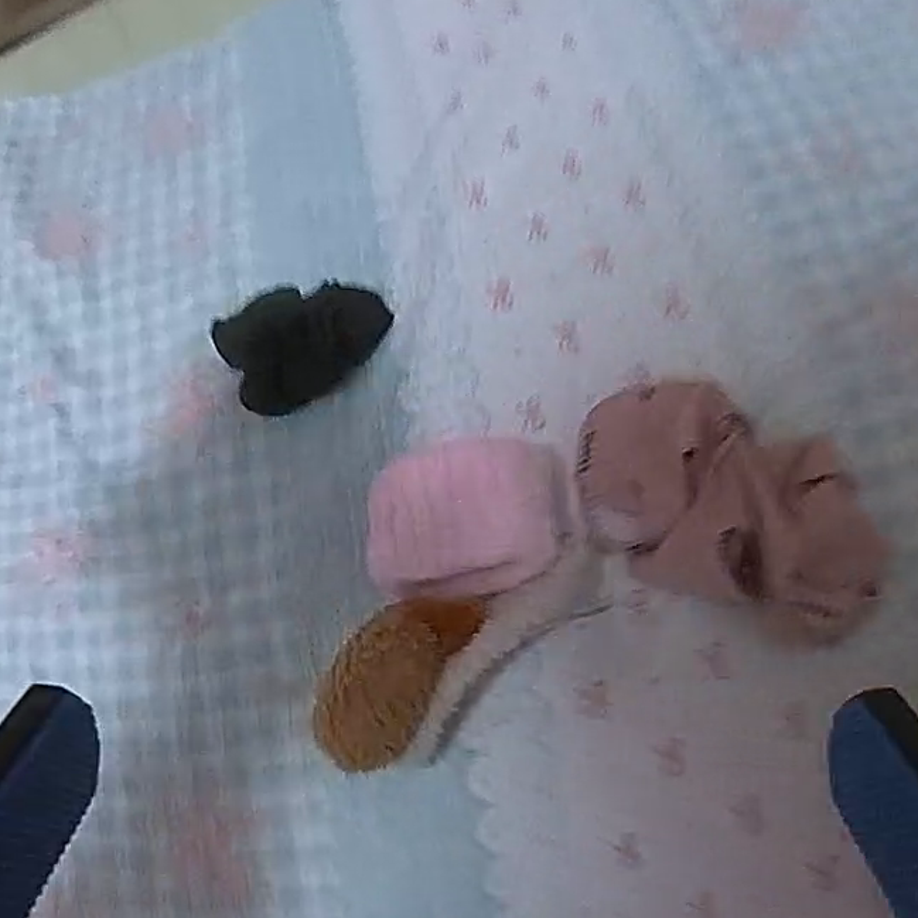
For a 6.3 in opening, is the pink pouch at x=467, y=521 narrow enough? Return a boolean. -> True
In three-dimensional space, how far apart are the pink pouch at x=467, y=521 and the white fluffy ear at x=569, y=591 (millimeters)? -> About 49 mm
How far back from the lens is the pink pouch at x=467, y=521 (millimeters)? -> About 306 mm
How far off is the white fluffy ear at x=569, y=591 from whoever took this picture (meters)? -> About 0.320 m
